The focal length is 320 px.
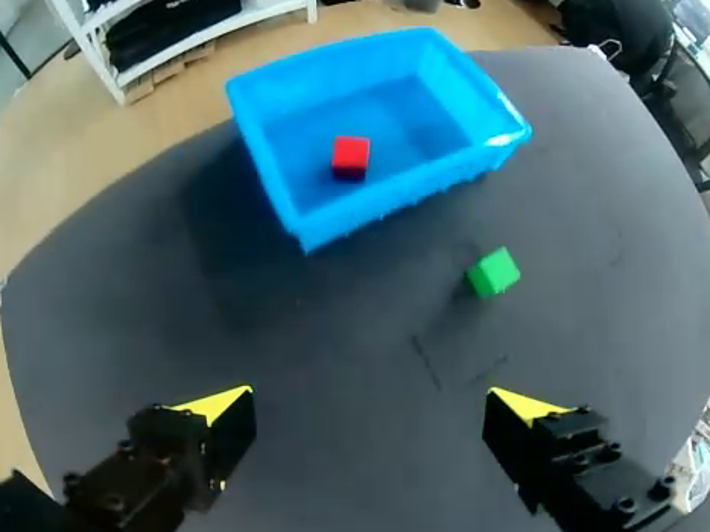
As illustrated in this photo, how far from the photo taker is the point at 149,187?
0.285 meters

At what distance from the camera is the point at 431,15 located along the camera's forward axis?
1.431 m

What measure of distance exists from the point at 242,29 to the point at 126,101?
720 millimetres

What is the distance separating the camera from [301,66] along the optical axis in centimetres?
25.2

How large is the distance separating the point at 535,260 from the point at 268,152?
0.259 m

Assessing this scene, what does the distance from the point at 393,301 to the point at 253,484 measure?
202 mm

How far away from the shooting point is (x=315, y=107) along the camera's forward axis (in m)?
0.305

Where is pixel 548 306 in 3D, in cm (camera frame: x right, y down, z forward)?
(18.6, 3.8, 26.7)

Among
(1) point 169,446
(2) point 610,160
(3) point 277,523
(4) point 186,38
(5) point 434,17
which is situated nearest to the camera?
(1) point 169,446

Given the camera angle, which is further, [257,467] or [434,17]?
[434,17]

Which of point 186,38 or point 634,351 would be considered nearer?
point 634,351

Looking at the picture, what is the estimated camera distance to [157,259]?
0.870 ft

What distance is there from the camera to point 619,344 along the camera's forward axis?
25.9 cm

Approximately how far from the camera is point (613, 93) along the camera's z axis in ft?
1.256

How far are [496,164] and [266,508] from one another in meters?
0.388

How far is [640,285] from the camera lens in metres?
0.281

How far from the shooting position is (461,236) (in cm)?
28.1

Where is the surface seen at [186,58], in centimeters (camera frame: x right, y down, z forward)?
(-86.1, -105.0, 119.9)

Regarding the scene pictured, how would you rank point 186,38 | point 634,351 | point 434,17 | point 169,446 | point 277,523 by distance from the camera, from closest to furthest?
point 169,446 → point 277,523 → point 634,351 → point 186,38 → point 434,17

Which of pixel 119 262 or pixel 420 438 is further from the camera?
pixel 119 262

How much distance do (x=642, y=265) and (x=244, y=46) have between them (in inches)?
69.36

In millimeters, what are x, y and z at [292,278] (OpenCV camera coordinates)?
(-52, 11, 266)

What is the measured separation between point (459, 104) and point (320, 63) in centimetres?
15.0
